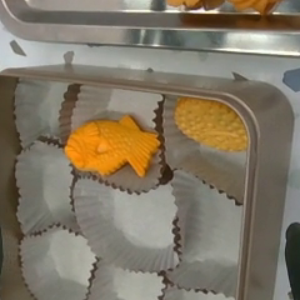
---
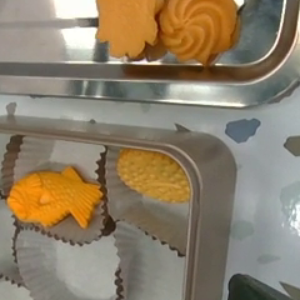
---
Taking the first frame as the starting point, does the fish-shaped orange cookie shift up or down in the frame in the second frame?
down

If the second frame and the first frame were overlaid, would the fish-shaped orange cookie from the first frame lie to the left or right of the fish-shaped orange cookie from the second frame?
right

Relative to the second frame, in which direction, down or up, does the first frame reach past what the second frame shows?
down

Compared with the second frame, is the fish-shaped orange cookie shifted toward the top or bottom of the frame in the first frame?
top

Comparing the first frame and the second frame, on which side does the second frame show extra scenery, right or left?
right

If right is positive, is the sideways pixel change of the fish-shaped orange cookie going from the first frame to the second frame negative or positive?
negative

